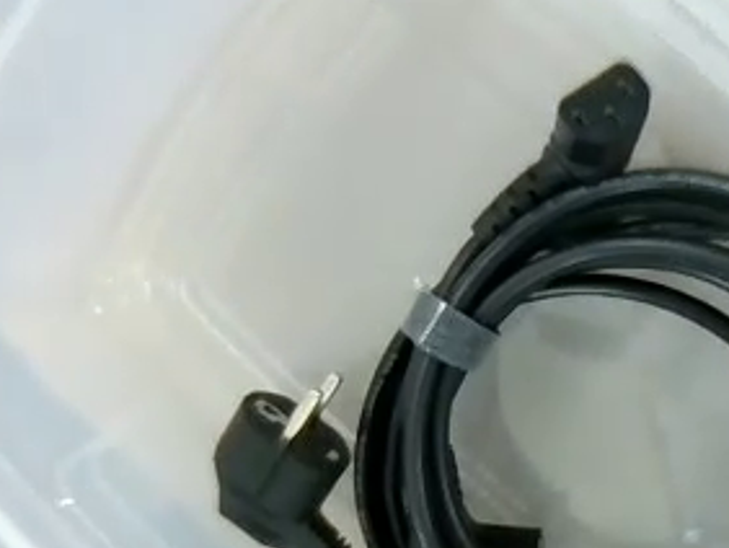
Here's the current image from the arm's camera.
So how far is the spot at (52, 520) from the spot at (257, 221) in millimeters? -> 112 mm
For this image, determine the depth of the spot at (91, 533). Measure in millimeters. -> 242 mm
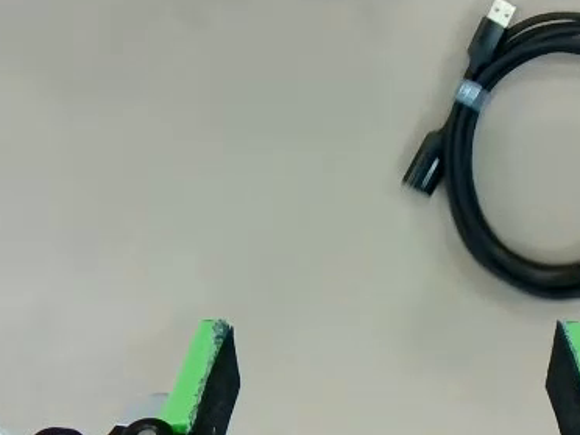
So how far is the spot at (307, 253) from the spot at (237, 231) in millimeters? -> 41 mm
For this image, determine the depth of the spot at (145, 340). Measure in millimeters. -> 336 mm
